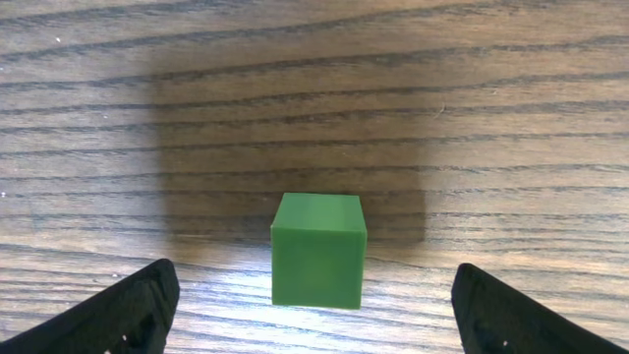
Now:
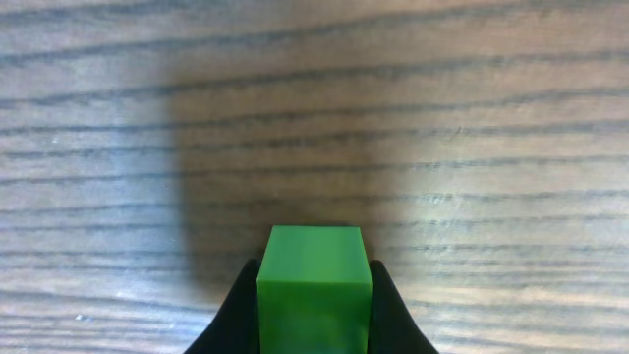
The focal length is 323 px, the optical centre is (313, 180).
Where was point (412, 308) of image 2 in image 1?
[407, 270]
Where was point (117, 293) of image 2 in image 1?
[150, 252]
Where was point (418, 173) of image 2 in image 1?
[409, 147]
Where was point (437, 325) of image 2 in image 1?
[429, 288]
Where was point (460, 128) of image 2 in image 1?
[445, 108]
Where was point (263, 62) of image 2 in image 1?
[280, 51]
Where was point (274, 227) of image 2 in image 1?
[285, 194]
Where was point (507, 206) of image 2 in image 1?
[488, 178]
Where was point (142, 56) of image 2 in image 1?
[181, 46]
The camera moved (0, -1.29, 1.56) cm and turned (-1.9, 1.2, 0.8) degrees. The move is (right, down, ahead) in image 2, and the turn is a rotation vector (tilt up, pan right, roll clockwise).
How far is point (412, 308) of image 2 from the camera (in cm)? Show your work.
In image 1: (407, 270)
Lens distortion: small
Corrected for the turn = (407, 270) rotated by (1.9, -1.2, -0.8) degrees = (400, 257)
Parallax in y = 257 - 308 = -51 px
Pixels from centre = 257 - 180 = 77 px
Depth = (focal length * move down - pixels from centre * move ahead) / parallax = (323 * (-1.29) - 77 * 1.56) / (-51) = (-416.67 - 120.12) / (-51) = -536.79 / (-51) = 10.5 cm
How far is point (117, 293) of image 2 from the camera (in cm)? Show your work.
In image 1: (150, 252)
Lens distortion: small
Corrected for the turn = (150, 252) rotated by (1.9, -1.2, -0.8) degrees = (144, 244)
Parallax in y = 244 - 293 = -49 px
Pixels from centre = 244 - 180 = 64 px
Depth = (focal length * move down - pixels from centre * move ahead) / parallax = (323 * (-1.29) - 64 * 1.56) / (-49) = (-416.67 - 99.84) / (-49) = -516.51 / (-49) = 10.5 cm
